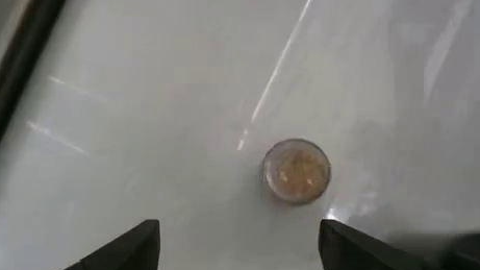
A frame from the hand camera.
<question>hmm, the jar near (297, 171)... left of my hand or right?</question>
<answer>right</answer>
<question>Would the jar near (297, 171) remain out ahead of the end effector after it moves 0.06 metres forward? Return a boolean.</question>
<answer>true</answer>
